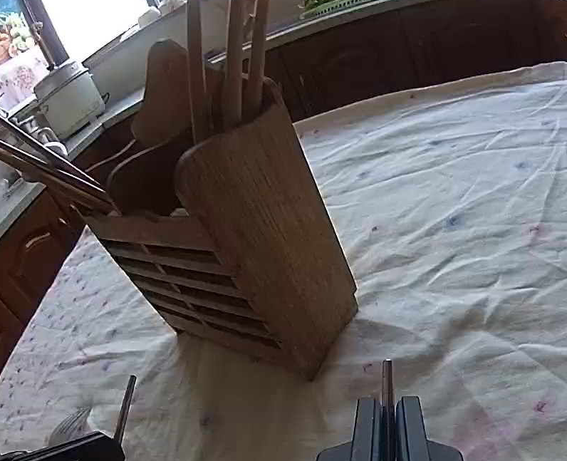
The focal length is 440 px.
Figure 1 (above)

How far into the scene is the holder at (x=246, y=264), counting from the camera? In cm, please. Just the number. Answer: 19.5
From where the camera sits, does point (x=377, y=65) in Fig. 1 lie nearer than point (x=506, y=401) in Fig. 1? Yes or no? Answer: no
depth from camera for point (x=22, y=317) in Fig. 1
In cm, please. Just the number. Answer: 106.0
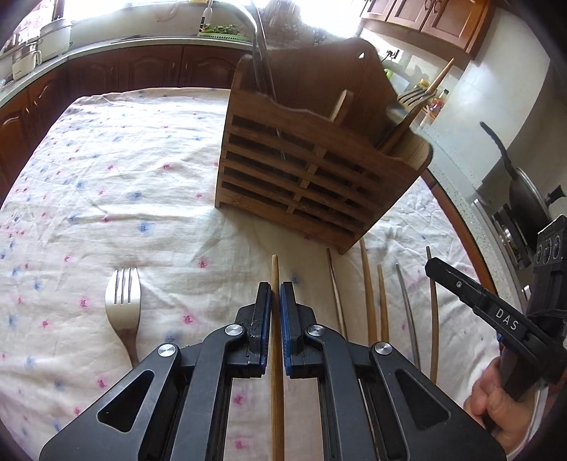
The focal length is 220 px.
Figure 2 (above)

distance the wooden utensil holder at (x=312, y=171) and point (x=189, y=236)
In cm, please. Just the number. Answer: 11.3
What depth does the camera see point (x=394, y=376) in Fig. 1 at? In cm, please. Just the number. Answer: 20.7
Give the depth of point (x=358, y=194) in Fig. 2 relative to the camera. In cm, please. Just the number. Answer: 16.0
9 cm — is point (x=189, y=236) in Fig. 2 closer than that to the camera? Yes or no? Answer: no
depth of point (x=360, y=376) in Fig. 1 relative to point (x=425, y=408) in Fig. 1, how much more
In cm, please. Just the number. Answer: 3.3
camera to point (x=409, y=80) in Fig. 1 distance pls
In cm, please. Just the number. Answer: 117.1
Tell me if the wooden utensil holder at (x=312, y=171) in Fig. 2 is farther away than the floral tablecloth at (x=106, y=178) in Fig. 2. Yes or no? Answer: no
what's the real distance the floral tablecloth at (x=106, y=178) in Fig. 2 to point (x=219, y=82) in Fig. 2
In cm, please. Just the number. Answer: 104.0
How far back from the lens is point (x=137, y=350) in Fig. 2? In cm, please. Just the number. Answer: 11.2
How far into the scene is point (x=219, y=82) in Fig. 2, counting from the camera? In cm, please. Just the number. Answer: 92.2
